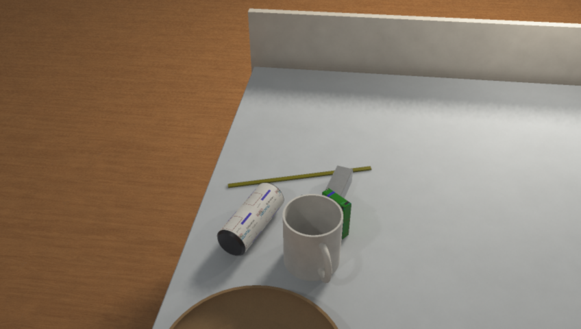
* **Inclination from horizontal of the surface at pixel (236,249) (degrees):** 90
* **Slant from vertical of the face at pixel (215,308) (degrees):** 50
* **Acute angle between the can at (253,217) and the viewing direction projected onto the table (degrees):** 28
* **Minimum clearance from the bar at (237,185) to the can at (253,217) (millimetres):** 48
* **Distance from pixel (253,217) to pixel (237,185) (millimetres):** 142
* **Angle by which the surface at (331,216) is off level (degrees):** 90
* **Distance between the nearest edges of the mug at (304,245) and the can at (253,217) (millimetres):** 45
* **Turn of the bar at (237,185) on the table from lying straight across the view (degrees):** 10
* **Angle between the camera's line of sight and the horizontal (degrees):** 39
